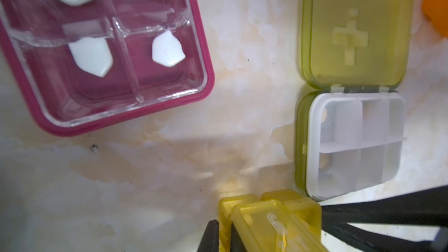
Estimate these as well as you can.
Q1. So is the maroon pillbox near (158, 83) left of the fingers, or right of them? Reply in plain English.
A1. From the hand's current position, the maroon pillbox near (158, 83) is to the left.

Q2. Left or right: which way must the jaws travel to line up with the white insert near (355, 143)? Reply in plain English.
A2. In this image, the white insert near (355, 143) sits on the gripper's right.

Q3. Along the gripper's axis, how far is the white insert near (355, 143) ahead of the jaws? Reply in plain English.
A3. Along the gripper's pointing direction, the white insert near (355, 143) lies ahead of the fingertips by 41 millimetres.

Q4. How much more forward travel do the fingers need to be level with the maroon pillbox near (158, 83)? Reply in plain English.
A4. Along the gripper's pointing direction, the maroon pillbox near (158, 83) lies ahead of the fingertips by 17 millimetres.

